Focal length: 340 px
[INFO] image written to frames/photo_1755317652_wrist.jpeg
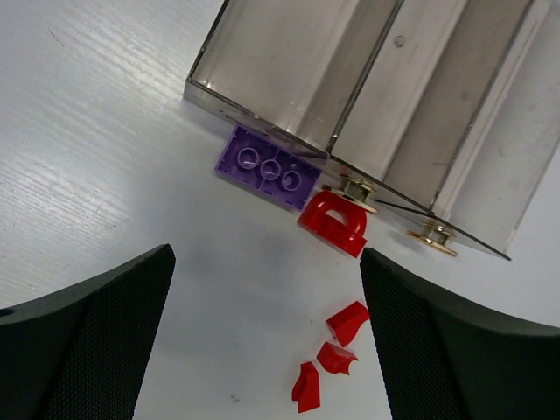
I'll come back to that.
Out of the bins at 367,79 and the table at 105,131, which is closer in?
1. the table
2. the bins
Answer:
1
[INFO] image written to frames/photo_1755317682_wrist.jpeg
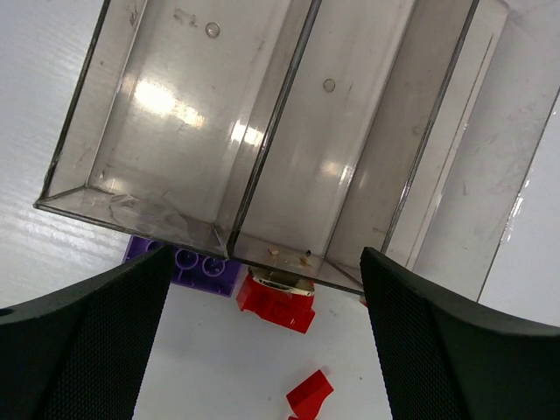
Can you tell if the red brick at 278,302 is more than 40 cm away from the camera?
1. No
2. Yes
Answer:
1
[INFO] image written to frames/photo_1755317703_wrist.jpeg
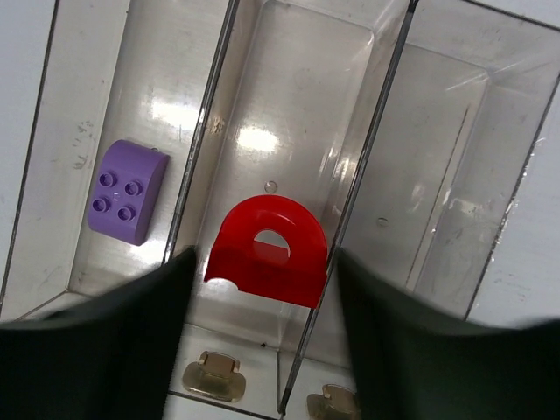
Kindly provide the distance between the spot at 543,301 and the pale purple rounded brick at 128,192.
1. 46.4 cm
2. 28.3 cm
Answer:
2
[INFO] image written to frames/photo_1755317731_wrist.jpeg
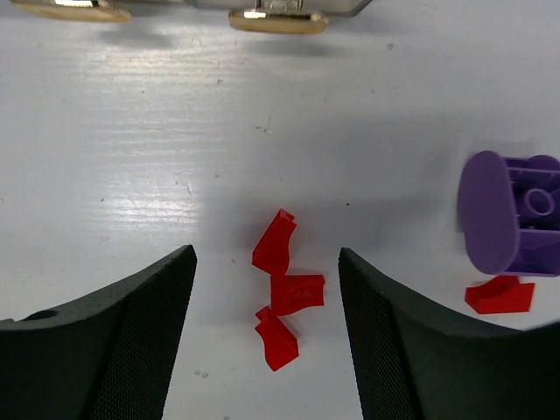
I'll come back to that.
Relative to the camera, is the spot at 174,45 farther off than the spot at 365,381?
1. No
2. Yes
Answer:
2
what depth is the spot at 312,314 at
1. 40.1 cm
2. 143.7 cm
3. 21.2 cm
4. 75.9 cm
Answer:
3
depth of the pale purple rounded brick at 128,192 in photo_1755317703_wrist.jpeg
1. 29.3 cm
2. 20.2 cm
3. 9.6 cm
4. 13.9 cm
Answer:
2
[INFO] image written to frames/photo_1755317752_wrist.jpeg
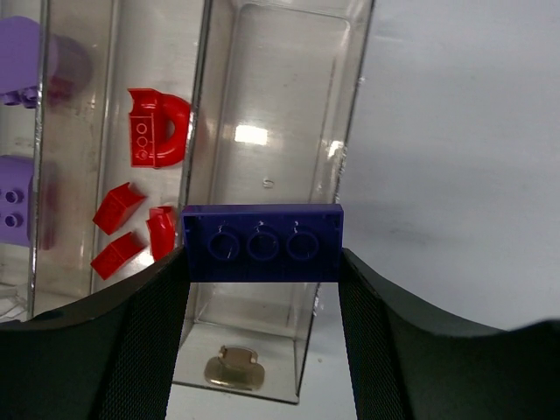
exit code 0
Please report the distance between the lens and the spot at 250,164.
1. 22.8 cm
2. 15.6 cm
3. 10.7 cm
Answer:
1
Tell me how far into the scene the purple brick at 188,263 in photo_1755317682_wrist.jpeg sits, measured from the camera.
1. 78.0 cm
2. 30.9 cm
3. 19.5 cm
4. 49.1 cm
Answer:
3
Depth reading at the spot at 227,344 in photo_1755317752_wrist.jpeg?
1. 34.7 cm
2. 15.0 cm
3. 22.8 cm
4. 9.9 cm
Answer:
3
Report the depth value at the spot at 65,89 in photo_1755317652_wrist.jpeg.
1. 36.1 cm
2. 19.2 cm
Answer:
2
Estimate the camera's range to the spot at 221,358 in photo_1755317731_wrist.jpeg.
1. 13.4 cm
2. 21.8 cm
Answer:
2
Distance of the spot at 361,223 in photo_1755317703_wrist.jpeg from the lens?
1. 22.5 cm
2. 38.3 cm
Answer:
1
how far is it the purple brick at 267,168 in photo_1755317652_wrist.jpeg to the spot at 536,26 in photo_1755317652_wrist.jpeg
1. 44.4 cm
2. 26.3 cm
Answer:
2
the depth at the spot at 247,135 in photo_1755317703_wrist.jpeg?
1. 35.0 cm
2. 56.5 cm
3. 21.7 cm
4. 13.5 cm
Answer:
3
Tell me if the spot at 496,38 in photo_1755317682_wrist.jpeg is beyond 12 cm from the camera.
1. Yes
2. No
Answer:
1
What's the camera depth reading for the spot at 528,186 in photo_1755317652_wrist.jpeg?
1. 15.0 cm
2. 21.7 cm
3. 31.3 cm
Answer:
3
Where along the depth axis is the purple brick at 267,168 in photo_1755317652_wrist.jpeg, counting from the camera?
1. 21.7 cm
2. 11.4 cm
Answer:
1
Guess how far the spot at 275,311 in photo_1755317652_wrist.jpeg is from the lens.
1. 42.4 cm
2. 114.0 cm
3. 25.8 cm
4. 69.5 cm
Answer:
3
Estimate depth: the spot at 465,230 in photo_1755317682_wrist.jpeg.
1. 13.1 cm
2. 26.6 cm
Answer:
2
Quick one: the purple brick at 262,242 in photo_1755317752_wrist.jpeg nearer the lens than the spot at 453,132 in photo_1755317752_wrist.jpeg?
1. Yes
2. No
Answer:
1
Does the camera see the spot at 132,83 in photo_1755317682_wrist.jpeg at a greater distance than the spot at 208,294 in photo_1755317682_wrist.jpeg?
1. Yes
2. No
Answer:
2
